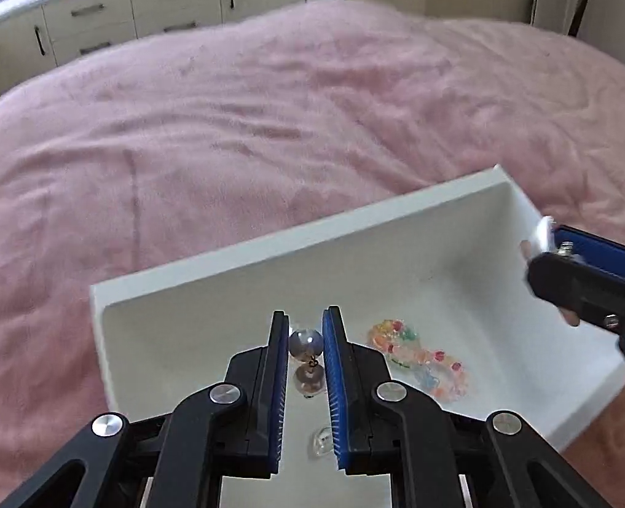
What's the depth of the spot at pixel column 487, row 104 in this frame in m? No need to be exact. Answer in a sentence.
The camera is separated from the spot at pixel column 487, row 104 by 0.41 m.
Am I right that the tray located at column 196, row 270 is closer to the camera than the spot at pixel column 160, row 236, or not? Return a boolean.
True
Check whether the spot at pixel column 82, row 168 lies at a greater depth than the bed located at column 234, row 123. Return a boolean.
False
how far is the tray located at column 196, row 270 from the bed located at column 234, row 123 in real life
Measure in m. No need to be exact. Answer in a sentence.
The 3D distance between the bed located at column 234, row 123 and the tray located at column 196, row 270 comes to 0.28 m.
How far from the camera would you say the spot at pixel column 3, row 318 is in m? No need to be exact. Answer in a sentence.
The distance from the camera to the spot at pixel column 3, row 318 is 0.25 m.
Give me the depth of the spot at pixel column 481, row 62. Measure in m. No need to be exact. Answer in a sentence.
Measured from the camera, the spot at pixel column 481, row 62 is 0.58 m away.
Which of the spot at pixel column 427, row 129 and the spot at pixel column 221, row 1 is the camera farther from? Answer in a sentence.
From the camera's viewpoint, the farther of the spot at pixel column 427, row 129 and the spot at pixel column 221, row 1 is the spot at pixel column 221, row 1.
